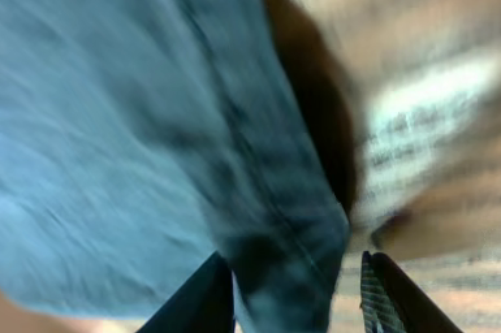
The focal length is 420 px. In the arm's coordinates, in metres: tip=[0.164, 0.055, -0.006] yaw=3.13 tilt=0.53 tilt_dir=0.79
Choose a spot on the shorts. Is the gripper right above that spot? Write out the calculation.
Shorts: pixel (63, 78)
Where the gripper would land: (309, 263)
Gap right in the image ≈ -0.063 m
Gap up in the image ≈ 0.029 m
Image right, in the arm's axes = (cos(yaw), sin(yaw)) = (cos(3.13), sin(3.13)) = (-1.000, 0.012)
Image up, in the arm's axes = (-sin(yaw), cos(yaw)) = (-0.012, -1.000)
Move = gap right * image right + gap up * image up = -0.063 * (-1.000, 0.012) + 0.029 * (-0.012, -1.000) = (0.063, -0.030) m
Target = tip + move = (0.164, 0.055) + (0.063, -0.030) = (0.227, 0.025) m
Length of the move = sqrt(0.063^2 + (-0.030)^2) = 0.070 m
Lined up (within 0.02 m)? 0.070 >= 0.02, so no
